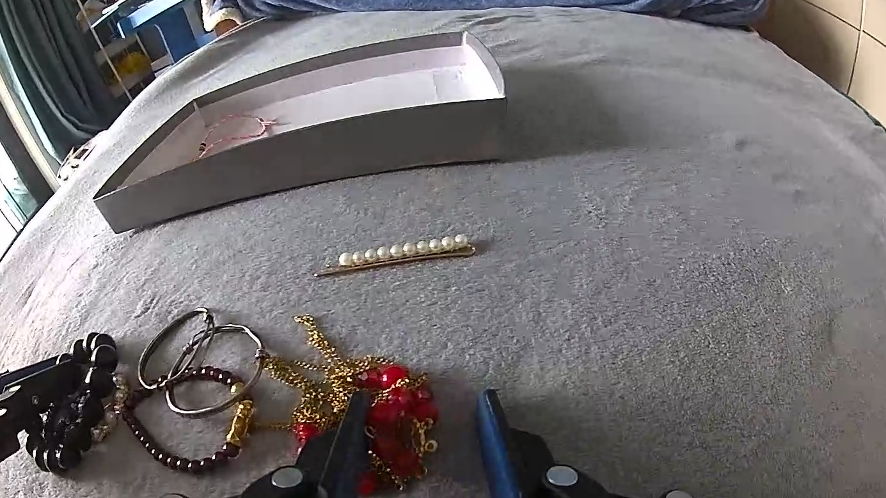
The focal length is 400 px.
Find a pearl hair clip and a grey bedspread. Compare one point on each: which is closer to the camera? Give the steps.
Pearl hair clip: pixel (454, 245), depth ≈ 16.6 cm
Grey bedspread: pixel (699, 291), depth ≈ 13.3 cm
Comparison: 13.3 < 16.6
Closer to the camera: grey bedspread
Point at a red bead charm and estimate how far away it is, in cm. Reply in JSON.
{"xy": [393, 373], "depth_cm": 12.8}
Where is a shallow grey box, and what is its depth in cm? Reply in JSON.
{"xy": [454, 84], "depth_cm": 28.7}
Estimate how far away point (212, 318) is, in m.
0.163
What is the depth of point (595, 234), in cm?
16.1
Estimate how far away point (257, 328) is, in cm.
15.7
